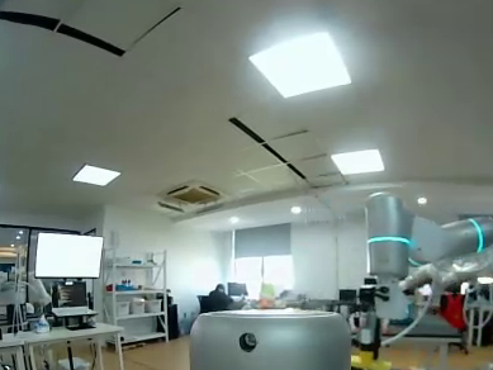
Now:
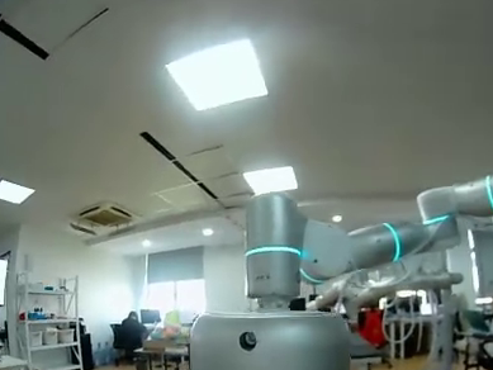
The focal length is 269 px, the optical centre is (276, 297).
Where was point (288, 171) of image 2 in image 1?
[374, 154]
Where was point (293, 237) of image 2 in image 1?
[403, 229]
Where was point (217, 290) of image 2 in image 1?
[305, 266]
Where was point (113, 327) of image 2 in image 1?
[200, 298]
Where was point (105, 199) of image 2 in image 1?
[194, 179]
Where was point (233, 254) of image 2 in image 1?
[321, 231]
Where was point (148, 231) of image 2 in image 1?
[236, 208]
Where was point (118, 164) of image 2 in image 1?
[207, 147]
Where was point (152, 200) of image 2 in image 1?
[241, 180]
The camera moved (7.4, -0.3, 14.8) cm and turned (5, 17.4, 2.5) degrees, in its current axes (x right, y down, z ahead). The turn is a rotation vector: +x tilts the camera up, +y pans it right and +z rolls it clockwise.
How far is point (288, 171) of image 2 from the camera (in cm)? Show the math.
Same point in image 1: (374, 154)
Lens distortion: too large to triangulate
Depth by eye ≈ 291.9 cm
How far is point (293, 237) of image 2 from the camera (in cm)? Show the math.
Same point in image 1: (403, 229)
Lens distortion: too large to triangulate
Depth by eye ≈ 45.5 cm
